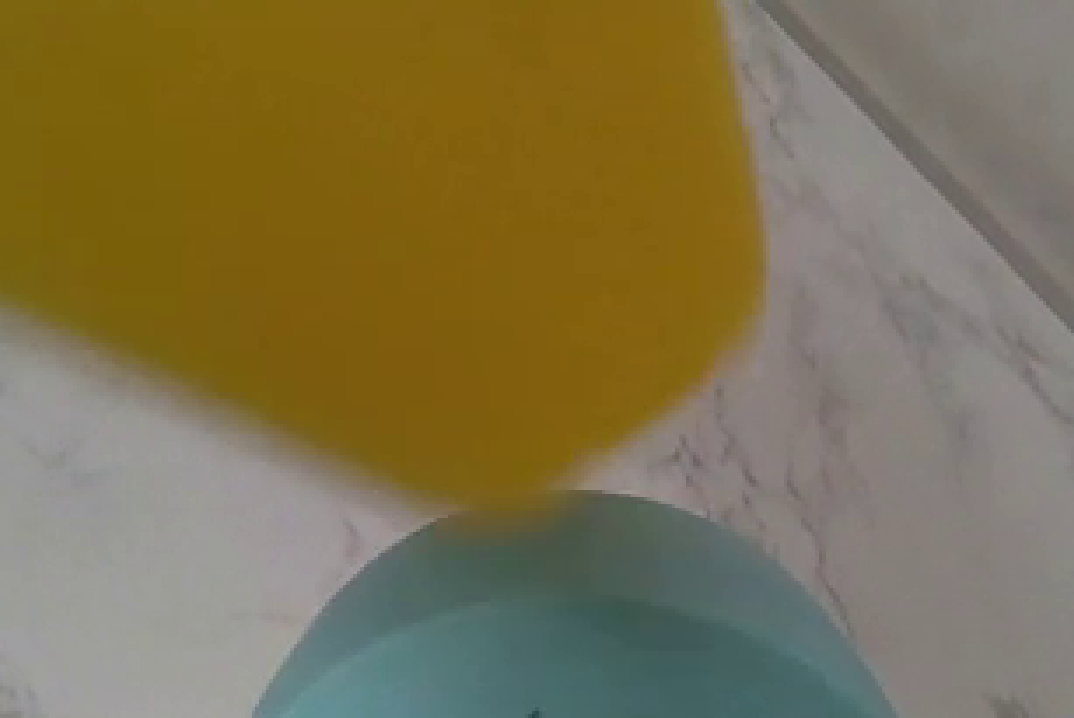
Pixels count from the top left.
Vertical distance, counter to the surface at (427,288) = 344 millimeters.
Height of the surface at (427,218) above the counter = 346 millimeters.
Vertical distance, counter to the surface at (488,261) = 345 millimeters.
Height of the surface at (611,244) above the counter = 345 millimeters.
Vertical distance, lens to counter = 380 millimeters.
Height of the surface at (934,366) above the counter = 0 millimeters.
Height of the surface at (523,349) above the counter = 341 millimeters.
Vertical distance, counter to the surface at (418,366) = 340 millimeters.
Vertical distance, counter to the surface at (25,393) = 0 millimeters.
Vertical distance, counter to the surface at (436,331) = 342 millimeters.
